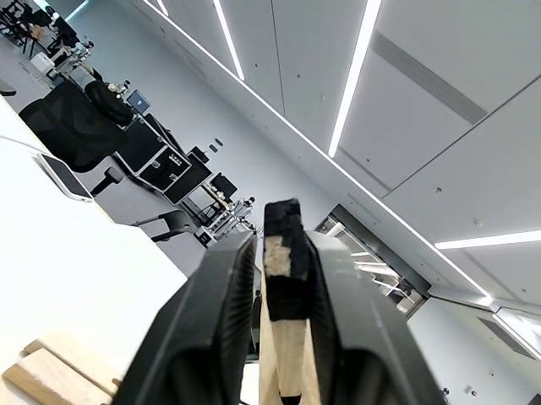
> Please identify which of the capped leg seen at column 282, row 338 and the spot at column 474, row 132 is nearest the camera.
the capped leg seen at column 282, row 338
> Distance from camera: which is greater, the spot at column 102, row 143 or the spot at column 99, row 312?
the spot at column 102, row 143
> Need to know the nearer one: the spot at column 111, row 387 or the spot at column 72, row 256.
the spot at column 111, row 387
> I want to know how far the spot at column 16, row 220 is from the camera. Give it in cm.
42.7 centimetres
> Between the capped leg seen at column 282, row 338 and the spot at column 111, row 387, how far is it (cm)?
33.3 centimetres
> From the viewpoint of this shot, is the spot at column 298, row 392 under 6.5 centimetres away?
no
